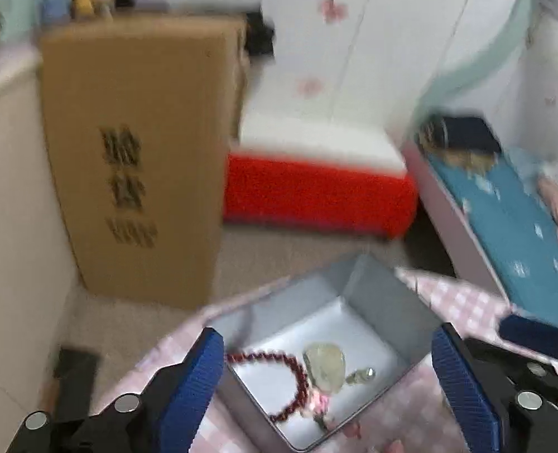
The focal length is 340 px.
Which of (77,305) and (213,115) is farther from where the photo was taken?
(77,305)

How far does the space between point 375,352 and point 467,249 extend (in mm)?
907

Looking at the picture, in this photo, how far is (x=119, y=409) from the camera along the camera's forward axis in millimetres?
71

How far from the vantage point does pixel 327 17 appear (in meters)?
1.176

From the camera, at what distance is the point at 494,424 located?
0.058 m

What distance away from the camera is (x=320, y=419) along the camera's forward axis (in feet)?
0.718

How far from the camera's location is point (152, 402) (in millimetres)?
76

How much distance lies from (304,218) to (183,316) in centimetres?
59.7

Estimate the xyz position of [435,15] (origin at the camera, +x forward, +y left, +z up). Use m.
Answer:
(1.139, -0.616, 0.903)

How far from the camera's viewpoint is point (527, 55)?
3.910 ft

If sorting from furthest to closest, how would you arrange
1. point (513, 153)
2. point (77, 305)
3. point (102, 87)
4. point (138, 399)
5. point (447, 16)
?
point (513, 153), point (447, 16), point (77, 305), point (102, 87), point (138, 399)

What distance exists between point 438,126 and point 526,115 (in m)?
0.672

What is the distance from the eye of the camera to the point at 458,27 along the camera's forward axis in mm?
1160

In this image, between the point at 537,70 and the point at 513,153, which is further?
the point at 513,153

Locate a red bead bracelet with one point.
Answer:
(301, 384)

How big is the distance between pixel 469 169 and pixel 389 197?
1.249 ft

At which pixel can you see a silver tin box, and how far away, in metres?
(403, 317), 0.254 metres

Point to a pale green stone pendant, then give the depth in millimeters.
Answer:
[325,361], 249 millimeters

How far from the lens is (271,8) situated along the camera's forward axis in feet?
3.776

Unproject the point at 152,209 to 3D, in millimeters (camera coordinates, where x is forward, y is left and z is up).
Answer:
(850, 329, 46)
